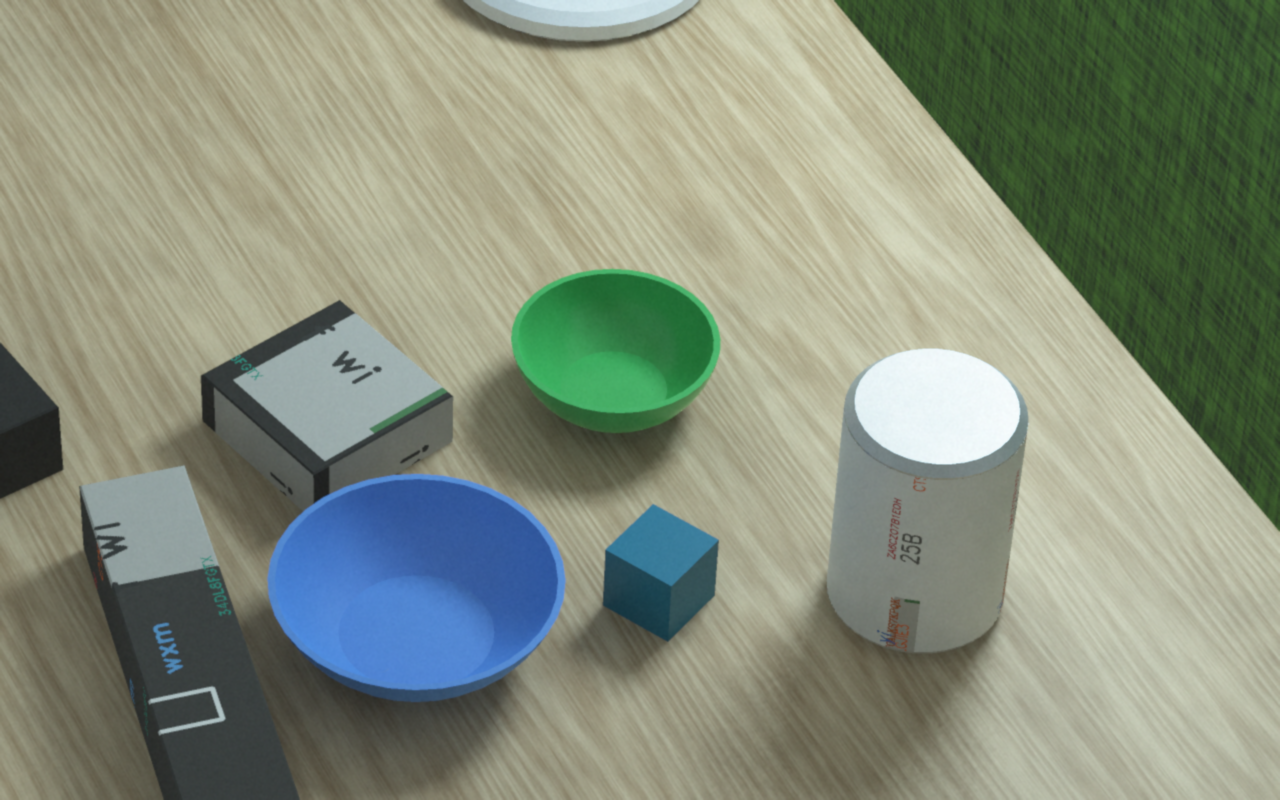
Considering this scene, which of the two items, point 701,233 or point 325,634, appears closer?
point 325,634

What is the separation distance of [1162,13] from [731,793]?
0.60 metres

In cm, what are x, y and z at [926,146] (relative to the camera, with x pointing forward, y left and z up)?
(205.4, -13.3, 11.7)

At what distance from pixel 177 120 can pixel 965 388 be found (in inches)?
17.84

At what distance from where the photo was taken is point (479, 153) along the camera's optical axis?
2.04m

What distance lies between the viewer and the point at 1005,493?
1772mm

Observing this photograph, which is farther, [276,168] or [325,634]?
[276,168]

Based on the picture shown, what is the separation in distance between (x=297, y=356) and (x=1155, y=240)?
56.4 centimetres

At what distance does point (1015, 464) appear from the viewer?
176.7 cm

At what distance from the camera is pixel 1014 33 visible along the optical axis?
2.35m

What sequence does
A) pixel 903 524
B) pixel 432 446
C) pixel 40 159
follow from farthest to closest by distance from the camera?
pixel 40 159, pixel 432 446, pixel 903 524

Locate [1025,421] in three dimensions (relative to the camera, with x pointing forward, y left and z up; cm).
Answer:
(177.1, -15.4, -0.9)

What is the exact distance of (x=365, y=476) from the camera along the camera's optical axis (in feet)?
6.14

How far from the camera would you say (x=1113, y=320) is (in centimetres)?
234.5

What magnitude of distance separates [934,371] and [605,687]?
186 millimetres

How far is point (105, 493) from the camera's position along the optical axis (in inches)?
71.59

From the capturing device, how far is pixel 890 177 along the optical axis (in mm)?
2037

